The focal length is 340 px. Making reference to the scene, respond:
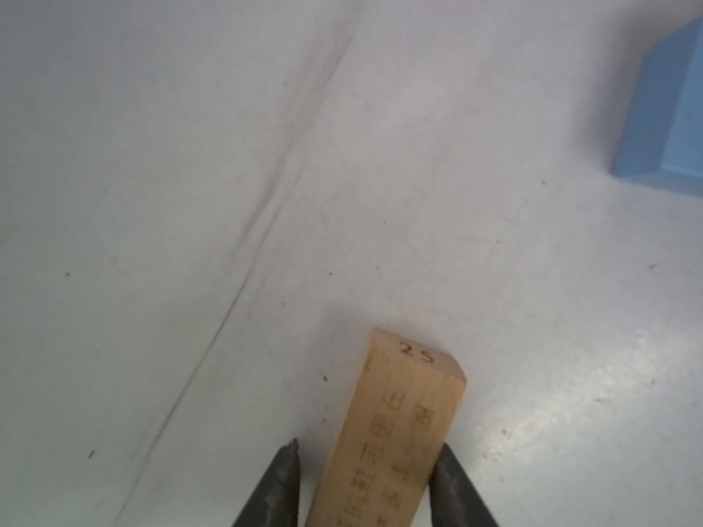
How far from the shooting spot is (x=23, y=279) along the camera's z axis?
91 mm

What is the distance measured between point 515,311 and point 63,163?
0.119m

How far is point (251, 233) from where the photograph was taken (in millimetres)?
86

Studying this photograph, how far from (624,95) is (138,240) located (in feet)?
0.397

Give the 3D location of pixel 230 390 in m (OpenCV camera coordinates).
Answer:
(-0.033, 0.032, 0.092)

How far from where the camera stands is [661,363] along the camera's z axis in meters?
0.085

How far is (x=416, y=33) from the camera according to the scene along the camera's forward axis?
0.078 meters

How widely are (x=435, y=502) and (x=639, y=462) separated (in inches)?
2.19

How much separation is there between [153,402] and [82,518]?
4.2cm

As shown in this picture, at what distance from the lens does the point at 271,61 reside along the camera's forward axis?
80 mm

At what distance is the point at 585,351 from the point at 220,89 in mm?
108

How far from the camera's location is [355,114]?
81mm

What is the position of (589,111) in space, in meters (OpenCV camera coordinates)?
(0.054, -0.032, 0.078)

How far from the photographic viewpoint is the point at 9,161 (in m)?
0.086

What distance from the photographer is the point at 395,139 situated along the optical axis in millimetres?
81

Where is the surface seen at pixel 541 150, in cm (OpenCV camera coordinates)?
(4.4, -2.5, 8.0)

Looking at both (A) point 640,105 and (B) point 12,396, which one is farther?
(B) point 12,396

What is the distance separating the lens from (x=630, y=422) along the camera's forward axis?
0.287ft

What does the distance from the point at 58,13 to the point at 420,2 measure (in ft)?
0.280
